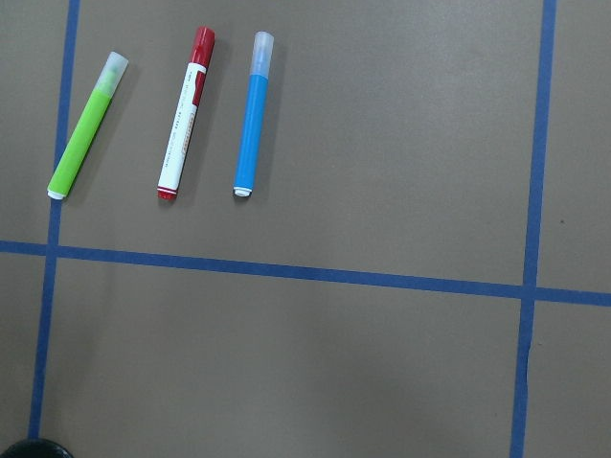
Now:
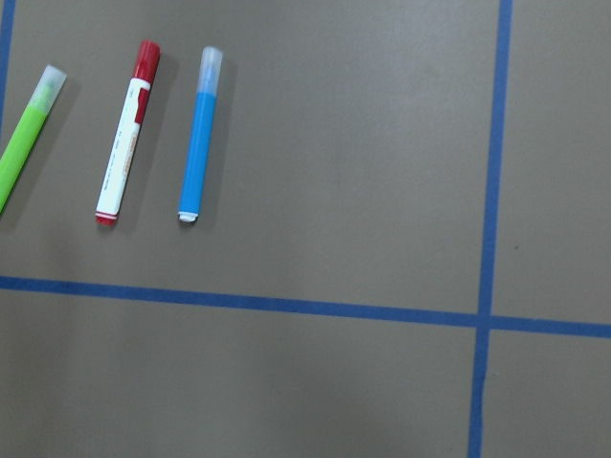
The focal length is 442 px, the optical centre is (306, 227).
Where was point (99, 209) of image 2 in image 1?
[160, 184]
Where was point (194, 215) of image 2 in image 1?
[249, 190]
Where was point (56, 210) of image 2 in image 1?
[121, 186]
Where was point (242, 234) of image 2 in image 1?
[294, 207]
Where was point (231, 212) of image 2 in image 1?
[283, 187]
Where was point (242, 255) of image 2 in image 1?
[294, 227]
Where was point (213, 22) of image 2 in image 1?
[264, 9]
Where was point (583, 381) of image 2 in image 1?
out of view
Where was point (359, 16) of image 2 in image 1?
out of view
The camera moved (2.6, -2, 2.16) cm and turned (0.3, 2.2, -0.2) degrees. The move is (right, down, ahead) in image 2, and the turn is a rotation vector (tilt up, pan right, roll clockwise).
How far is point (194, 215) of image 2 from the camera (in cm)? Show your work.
In image 1: (249, 190)
Lens distortion: small
With the camera's turn undone = (249, 190) rotated by (-0.3, -2.2, 0.2) degrees = (232, 192)
Shift in x = 232 - 194 = 38 px
Pixels from centre = 232 - 306 = -74 px
Depth = (focal length * move right - pixels from centre * move ahead) / shift = (442 * 2.6 - (-74) * 2.16) / 38 = (1149.2 - (-159.84)) / 38 = 1309.04 / 38 = 34.4 cm
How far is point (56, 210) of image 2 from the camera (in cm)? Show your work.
In image 1: (121, 186)
Lens distortion: small
With the camera's turn undone = (121, 186) rotated by (-0.3, -2.2, 0.2) degrees = (101, 187)
Shift in x = 101 - 56 = 45 px
Pixels from centre = 101 - 306 = -205 px
Depth = (focal length * move right - pixels from centre * move ahead) / shift = (442 * 2.6 - (-205) * 2.16) / 45 = (1149.2 - (-442.8)) / 45 = 1592 / 45 = 35.4 cm
